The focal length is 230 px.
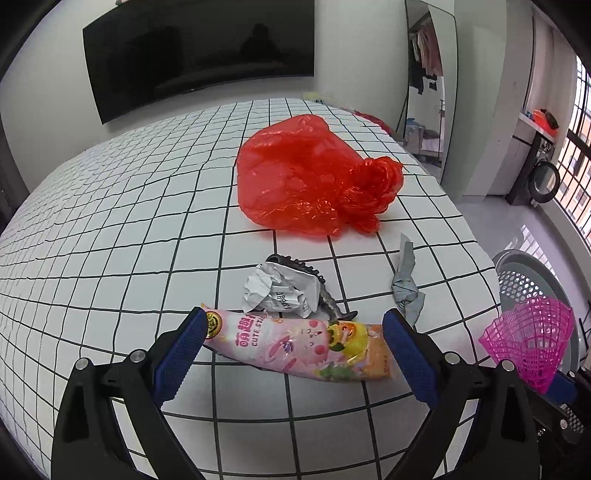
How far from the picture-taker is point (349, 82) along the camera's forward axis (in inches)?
43.15

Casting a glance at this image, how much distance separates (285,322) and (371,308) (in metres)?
0.07

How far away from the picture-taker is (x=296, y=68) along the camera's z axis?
0.98 meters

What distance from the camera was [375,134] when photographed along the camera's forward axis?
0.35 meters

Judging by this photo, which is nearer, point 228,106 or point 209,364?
point 209,364

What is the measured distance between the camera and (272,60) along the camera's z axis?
0.92m

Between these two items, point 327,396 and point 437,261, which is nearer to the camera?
point 327,396

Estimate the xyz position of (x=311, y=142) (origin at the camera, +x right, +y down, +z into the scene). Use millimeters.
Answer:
(11, -73, 147)

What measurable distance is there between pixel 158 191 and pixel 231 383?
9.95 inches

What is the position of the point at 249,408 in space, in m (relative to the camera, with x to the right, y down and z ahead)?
(-0.028, 0.097, 0.108)

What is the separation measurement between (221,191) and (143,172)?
0.18m

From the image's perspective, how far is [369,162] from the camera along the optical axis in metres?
0.14

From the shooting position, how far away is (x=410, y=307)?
13.4 centimetres

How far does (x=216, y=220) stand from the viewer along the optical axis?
0.696 ft

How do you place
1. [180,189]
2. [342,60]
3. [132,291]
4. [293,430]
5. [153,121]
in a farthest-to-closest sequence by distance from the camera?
[153,121], [342,60], [180,189], [132,291], [293,430]

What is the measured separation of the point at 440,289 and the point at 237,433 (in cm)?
18.1

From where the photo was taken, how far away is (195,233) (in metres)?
0.20

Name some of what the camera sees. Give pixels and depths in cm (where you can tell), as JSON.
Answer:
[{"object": "mirror", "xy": [428, 85]}, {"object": "red plastic bag", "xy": [306, 173], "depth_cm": 16.7}, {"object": "black TV", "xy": [199, 55]}, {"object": "pink snack wrapper", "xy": [295, 349], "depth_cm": 11.7}, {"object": "dark toy dinosaur", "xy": [325, 295], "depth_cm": 14.7}, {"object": "checked bed", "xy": [110, 221], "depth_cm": 22.1}]
